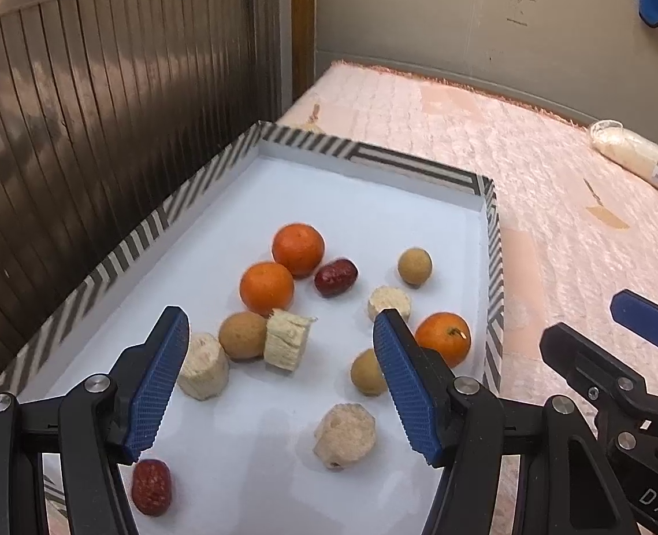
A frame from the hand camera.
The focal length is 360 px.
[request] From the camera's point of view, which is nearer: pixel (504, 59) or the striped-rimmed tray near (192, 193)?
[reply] The striped-rimmed tray near (192, 193) is in front.
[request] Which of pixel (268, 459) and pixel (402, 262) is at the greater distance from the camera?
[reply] Pixel (402, 262) is further.
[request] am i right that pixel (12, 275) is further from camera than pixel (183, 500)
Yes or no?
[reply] yes
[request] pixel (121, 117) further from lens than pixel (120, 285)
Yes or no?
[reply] yes
